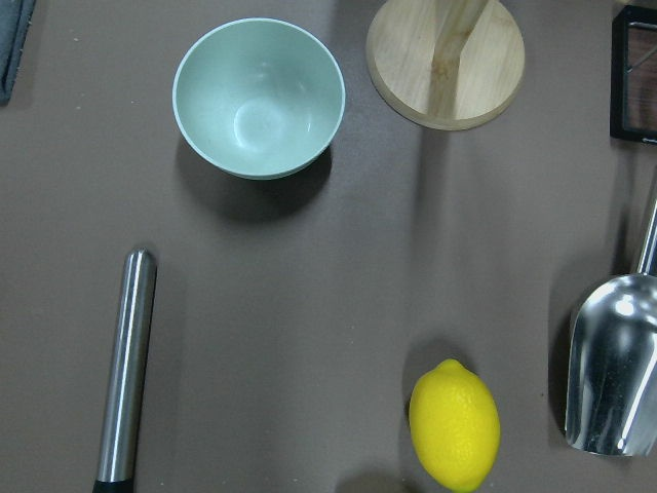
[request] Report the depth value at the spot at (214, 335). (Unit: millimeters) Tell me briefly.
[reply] Along the camera's viewing axis, the spot at (214, 335) is 387 mm out.
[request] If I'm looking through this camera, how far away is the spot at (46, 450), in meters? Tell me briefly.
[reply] The z-distance from the camera to the spot at (46, 450) is 0.364 m.
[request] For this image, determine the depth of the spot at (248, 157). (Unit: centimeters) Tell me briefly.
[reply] In this image, the depth of the spot at (248, 157) is roughly 40.8 cm.
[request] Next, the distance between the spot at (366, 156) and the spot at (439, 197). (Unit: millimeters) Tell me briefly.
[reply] As the crow flies, the spot at (366, 156) to the spot at (439, 197) is 75 mm.
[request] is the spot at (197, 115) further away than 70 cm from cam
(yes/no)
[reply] No
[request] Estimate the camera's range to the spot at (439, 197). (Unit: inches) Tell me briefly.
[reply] The estimated depth of the spot at (439, 197) from the camera is 16.6 in.
